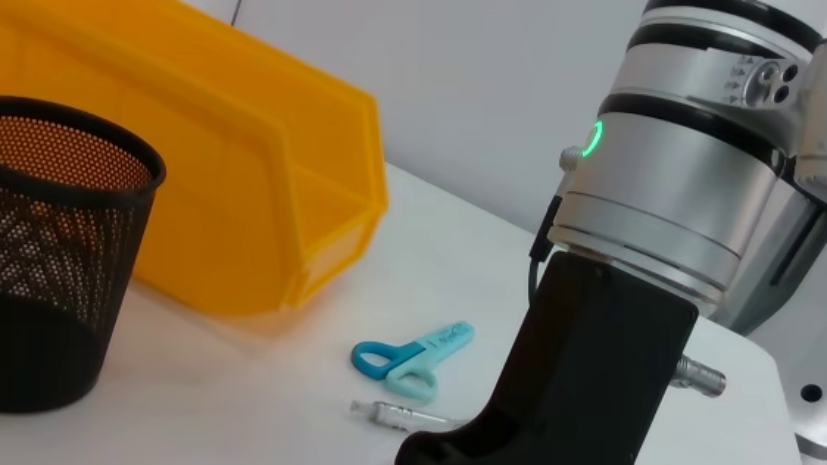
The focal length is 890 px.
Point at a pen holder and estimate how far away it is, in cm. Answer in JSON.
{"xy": [37, 255], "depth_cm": 33.4}
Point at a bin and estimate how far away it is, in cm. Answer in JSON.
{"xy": [184, 181], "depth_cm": 45.4}
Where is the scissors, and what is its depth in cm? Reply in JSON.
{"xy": [411, 349], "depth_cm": 52.4}
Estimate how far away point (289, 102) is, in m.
0.55
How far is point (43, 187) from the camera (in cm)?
31.8
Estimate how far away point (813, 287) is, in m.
2.02
